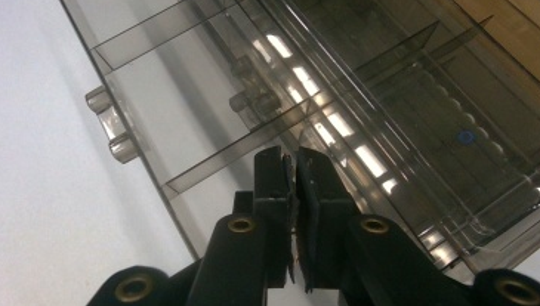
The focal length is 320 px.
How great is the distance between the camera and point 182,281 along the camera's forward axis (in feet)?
0.220

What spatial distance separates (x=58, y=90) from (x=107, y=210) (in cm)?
10.0

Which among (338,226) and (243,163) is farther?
(243,163)

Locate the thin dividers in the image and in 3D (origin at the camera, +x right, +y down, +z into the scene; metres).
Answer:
(240, 148), at (-0.020, -0.003, 0.210)

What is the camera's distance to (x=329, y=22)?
25.0 cm

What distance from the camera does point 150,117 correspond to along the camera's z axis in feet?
0.724

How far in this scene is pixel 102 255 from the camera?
0.621 ft

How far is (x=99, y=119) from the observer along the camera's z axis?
129 mm

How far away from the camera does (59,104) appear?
22.3cm

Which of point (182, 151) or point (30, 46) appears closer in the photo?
point (182, 151)

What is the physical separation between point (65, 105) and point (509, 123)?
0.308m

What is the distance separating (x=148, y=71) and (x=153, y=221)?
11.0cm

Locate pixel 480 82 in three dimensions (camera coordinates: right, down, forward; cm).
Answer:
(15.0, -5.1, 23.6)

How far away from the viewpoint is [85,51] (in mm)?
235

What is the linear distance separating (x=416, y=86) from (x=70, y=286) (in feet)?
0.854

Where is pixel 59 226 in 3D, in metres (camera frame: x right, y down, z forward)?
(-0.131, 0.046, 0.194)

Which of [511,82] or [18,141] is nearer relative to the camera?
[18,141]

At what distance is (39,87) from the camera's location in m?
0.226
